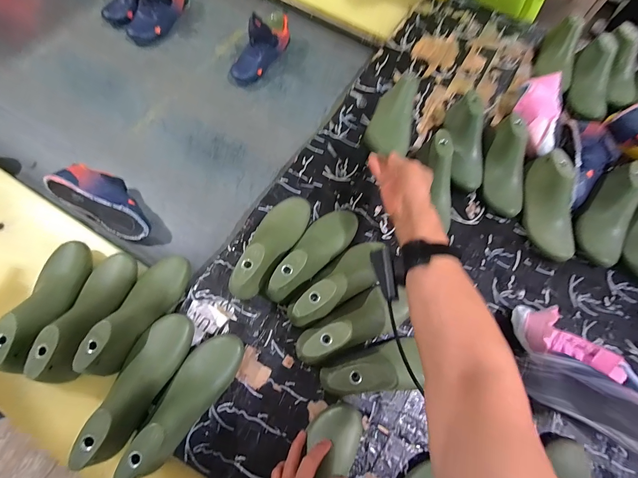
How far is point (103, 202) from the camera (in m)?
0.536
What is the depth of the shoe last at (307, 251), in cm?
50.4
